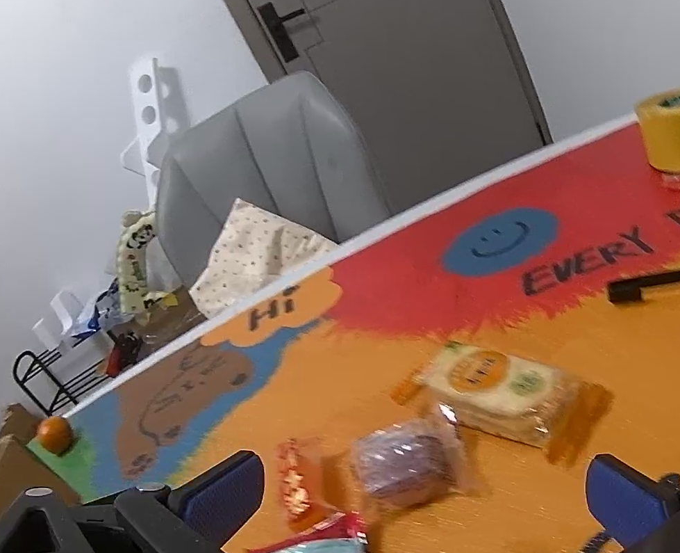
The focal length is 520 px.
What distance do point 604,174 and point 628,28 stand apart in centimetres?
83.4

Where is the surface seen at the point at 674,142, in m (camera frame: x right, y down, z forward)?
(0.250, -0.110, 0.330)

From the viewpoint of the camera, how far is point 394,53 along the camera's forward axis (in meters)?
1.732

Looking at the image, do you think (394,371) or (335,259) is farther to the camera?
(335,259)

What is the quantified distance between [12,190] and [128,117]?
621 mm

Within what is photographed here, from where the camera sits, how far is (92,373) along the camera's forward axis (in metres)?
2.164

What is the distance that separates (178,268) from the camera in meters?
1.031

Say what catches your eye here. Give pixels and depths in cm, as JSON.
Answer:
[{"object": "orange fruit", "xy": [55, 434], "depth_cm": 48.0}, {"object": "red bar", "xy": [312, 552], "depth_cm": 21.1}, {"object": "cracker pack", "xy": [503, 392], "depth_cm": 22.9}, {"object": "purple cake", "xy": [405, 465], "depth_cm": 22.4}]

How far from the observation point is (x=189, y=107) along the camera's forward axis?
177.2cm

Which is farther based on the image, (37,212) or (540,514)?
(37,212)

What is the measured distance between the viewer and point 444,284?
0.375 meters

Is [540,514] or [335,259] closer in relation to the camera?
[540,514]

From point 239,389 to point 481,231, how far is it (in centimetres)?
23.2

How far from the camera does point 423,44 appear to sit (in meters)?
1.717

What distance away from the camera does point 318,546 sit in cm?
21.3

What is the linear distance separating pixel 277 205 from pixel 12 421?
2.033 metres

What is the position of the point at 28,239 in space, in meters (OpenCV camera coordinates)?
(-1.334, -0.189, 1.930)

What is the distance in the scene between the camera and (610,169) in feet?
1.307
